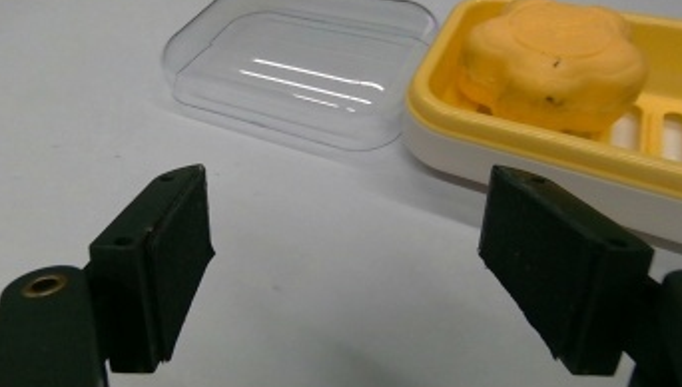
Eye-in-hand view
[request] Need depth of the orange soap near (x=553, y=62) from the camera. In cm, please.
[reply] 15.3 centimeters
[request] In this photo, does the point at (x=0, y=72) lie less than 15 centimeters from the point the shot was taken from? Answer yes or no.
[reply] no
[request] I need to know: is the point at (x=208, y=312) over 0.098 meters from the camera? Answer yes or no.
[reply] yes
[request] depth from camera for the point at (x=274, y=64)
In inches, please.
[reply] 9.3 inches
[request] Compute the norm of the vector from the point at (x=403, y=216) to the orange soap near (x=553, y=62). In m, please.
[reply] 0.075 meters
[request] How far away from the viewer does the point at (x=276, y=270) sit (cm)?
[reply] 15.8 centimeters
